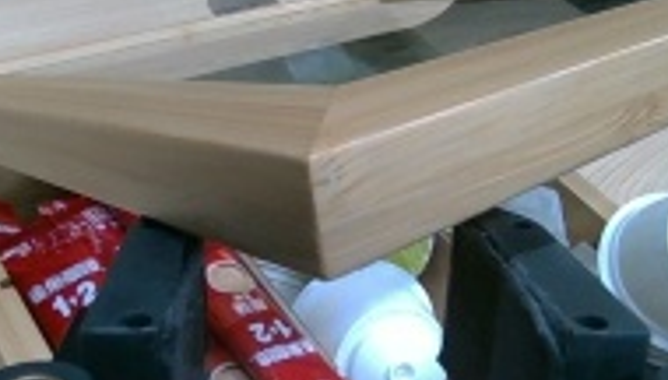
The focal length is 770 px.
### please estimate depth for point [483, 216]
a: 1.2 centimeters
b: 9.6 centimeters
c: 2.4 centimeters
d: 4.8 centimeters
b

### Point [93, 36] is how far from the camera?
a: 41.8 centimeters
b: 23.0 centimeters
a

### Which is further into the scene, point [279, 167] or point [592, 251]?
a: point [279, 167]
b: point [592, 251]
b

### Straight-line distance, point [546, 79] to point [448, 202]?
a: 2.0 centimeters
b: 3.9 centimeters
a

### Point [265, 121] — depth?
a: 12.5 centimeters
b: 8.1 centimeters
b

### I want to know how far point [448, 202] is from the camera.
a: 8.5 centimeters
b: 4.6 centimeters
a

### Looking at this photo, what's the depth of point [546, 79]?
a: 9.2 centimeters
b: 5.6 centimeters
a

